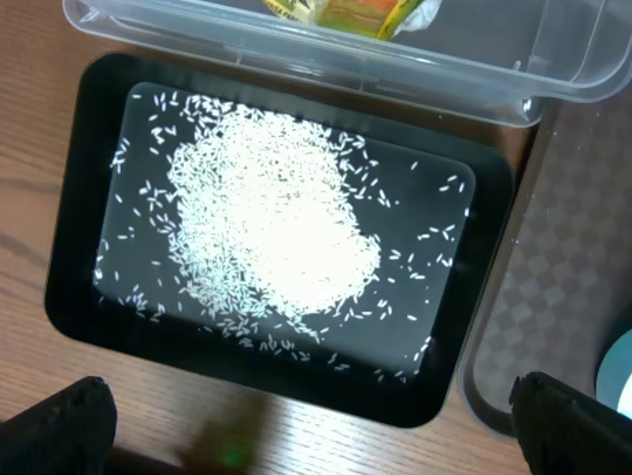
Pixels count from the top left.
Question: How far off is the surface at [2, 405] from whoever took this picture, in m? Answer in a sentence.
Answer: From the lens, the surface at [2, 405] is about 0.345 m away.

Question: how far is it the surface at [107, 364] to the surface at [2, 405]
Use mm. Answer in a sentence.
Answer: The distance of the surface at [107, 364] from the surface at [2, 405] is about 98 mm.

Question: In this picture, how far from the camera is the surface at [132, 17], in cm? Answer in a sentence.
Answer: The surface at [132, 17] appears at a camera distance of 28.4 cm.

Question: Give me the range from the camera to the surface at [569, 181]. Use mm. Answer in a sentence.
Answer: The surface at [569, 181] has a depth from the camera of 301 mm.

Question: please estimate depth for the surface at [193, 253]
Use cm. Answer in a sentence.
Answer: Seen from the camera, the surface at [193, 253] lies at a depth of 31.7 cm.

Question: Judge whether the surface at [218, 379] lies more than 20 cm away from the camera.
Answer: yes

